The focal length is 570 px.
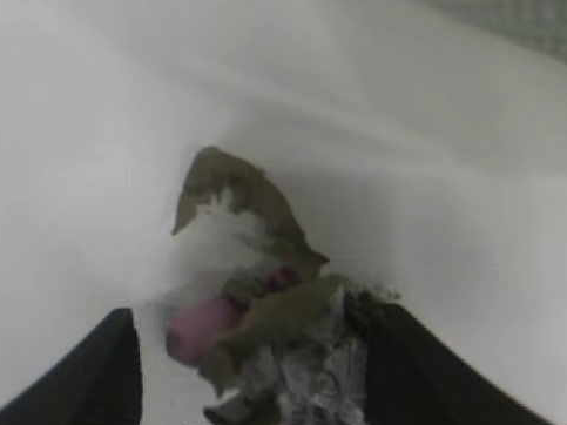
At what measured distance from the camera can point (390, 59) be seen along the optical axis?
118 mm

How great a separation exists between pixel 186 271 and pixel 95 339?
0.029 metres

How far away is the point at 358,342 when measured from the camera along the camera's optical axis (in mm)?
118

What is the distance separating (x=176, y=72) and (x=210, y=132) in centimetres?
1.4

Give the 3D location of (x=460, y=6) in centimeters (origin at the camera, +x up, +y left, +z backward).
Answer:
(4.1, -3.5, -11.7)

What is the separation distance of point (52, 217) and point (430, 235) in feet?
0.266

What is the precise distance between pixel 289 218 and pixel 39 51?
6.0 cm

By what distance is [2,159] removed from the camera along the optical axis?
11.6 centimetres

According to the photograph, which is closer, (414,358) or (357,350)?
(414,358)

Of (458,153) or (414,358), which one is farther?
(458,153)

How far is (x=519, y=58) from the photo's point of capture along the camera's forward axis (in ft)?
0.396

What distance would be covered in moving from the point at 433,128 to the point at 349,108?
0.018 metres

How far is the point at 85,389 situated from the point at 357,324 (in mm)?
55

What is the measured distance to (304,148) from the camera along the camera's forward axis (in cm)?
12.1

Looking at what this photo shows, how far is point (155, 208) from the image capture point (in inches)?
4.76

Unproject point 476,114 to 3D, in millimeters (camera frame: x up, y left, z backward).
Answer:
(21, -40, -122)

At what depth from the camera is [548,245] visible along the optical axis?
0.427 feet

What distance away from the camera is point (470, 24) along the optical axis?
11.8 cm

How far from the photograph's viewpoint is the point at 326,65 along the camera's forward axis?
0.118 m

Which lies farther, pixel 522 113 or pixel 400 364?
pixel 522 113

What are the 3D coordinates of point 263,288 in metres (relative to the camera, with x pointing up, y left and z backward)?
(-0.016, 0.004, -0.121)
